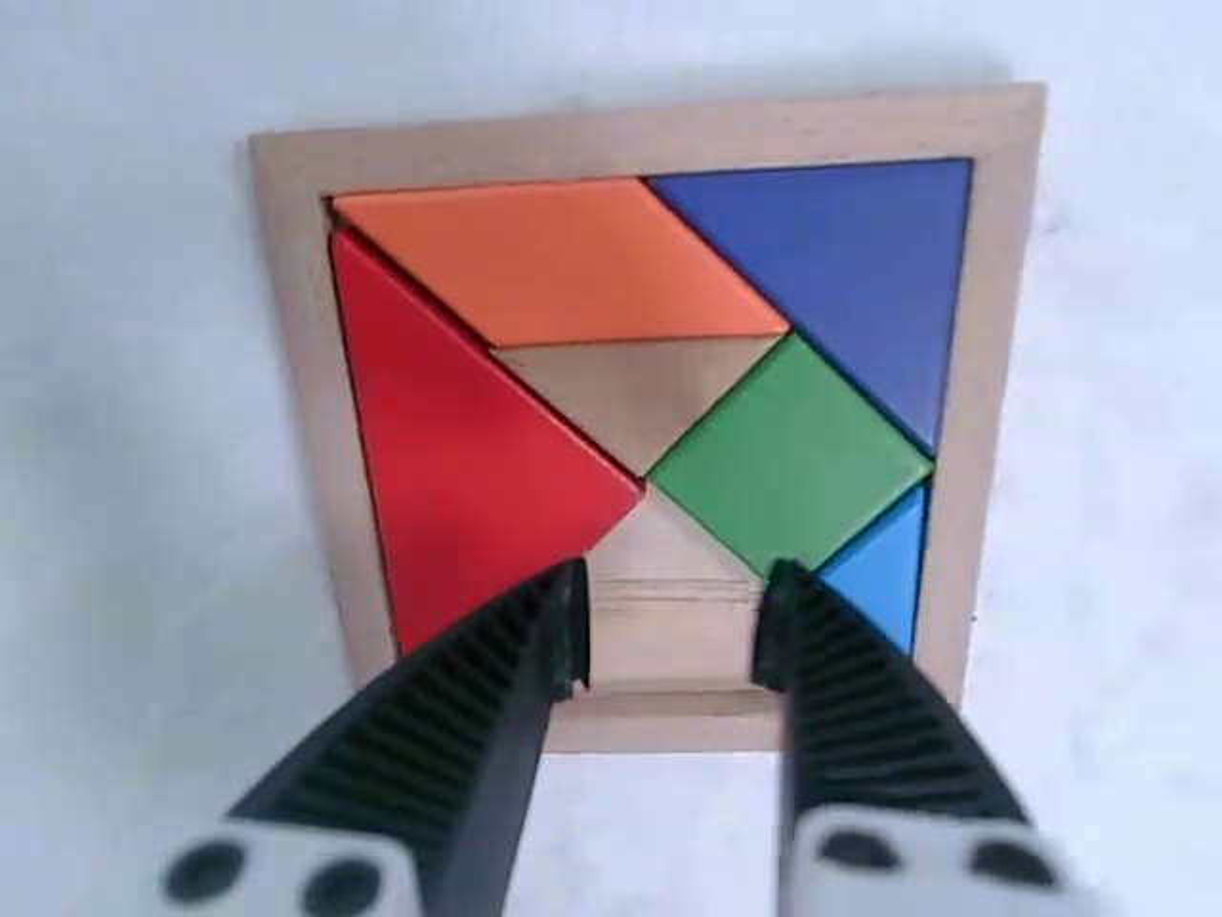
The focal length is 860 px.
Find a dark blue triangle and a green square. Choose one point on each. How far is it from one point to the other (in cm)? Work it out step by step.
Dark blue triangle: pixel (850, 247), depth: about 13.3 cm
Green square: pixel (787, 469), depth: about 14.7 cm
Offset across the image: about 3.5 cm
Depth offset = 14.7 - 13.3 = 1.4 cm
Distance = sqrt(offset across the image^2 + depth offset^2) = sqrt(3.5^2 + 1.4^2) = 3.8 cm
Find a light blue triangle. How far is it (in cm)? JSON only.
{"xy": [875, 572], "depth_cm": 15.3}
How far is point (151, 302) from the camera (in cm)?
15.0
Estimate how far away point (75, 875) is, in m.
0.21
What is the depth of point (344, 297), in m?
0.14
